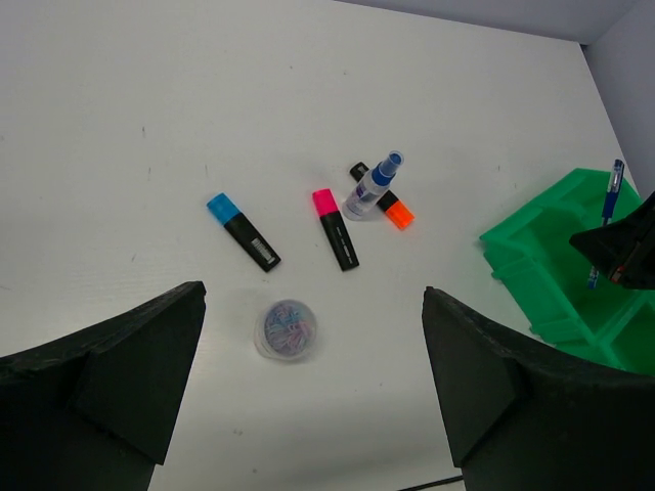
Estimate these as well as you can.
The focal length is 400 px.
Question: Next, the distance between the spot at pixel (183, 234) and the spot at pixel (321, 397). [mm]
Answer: 236 millimeters

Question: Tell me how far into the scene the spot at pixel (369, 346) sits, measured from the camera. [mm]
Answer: 470 millimeters

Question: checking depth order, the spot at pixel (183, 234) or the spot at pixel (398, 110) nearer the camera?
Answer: the spot at pixel (183, 234)

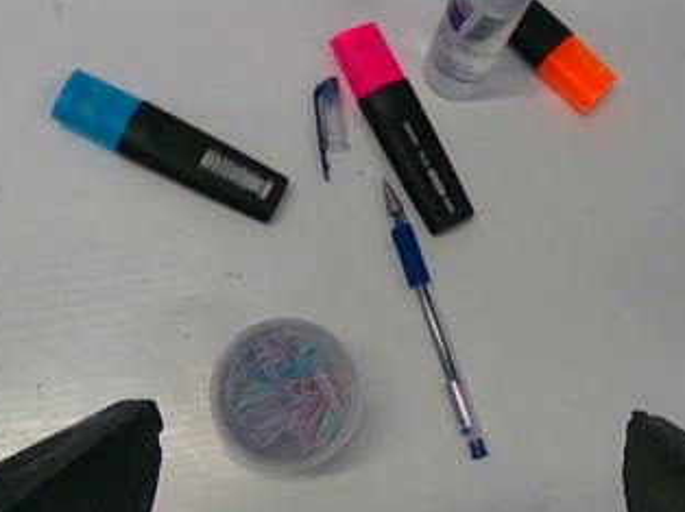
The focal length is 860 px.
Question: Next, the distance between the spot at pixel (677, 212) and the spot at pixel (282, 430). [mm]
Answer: 232 millimeters

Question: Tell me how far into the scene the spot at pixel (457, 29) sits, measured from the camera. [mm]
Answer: 375 millimeters

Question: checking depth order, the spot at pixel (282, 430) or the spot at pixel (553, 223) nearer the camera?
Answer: the spot at pixel (282, 430)

